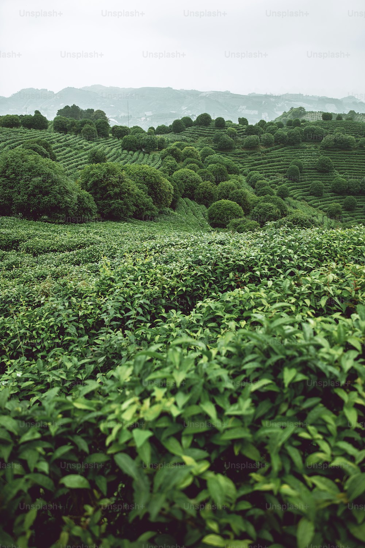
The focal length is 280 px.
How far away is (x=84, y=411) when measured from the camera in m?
1.43

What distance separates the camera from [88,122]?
5462cm

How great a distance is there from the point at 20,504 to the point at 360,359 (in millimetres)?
1710

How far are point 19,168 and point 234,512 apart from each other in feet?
87.1

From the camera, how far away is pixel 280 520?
1.23 metres

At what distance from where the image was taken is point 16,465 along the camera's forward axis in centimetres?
118

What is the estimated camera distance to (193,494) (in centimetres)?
135

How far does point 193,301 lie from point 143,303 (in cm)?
68

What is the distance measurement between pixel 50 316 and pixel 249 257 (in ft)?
8.49

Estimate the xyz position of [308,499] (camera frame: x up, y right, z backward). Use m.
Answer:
(-0.82, 0.46, -1.04)

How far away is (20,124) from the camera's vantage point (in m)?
47.4

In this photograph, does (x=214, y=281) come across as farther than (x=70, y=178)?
No

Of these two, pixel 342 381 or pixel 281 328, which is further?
pixel 281 328

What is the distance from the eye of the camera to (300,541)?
3.18 ft

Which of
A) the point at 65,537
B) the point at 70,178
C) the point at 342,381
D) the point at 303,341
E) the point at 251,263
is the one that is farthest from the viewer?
the point at 70,178

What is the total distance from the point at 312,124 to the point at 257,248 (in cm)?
8576

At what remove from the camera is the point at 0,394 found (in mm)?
1486

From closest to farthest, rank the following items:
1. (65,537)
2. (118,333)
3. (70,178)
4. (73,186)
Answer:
(65,537), (118,333), (73,186), (70,178)

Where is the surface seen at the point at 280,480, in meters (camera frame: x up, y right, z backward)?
(-0.85, 0.41, -1.17)

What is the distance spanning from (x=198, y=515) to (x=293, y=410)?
594mm

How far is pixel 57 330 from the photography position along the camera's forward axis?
3.28 meters

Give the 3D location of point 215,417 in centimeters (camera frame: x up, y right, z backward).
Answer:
(-59, 14, -117)

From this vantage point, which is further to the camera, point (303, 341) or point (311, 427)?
point (303, 341)
